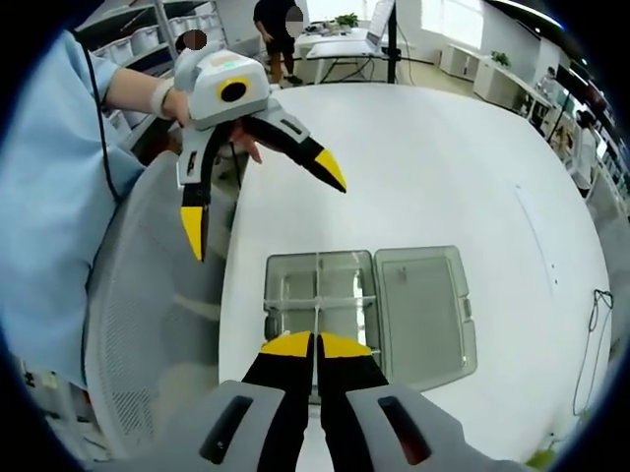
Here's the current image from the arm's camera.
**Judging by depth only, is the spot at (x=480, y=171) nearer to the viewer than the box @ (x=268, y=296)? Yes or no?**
no

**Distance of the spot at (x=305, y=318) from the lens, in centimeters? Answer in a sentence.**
Relative to the camera, the spot at (x=305, y=318) sits at a depth of 23.4 cm.

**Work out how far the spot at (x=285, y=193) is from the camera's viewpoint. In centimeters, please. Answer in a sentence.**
The spot at (x=285, y=193) has a depth from the camera of 32.9 cm.

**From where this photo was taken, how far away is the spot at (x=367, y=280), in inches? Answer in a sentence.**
In camera coordinates, the spot at (x=367, y=280) has a depth of 9.2 in.

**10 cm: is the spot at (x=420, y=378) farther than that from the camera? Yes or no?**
yes

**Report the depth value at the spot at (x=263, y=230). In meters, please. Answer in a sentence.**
The z-distance from the camera to the spot at (x=263, y=230) is 0.300 m.

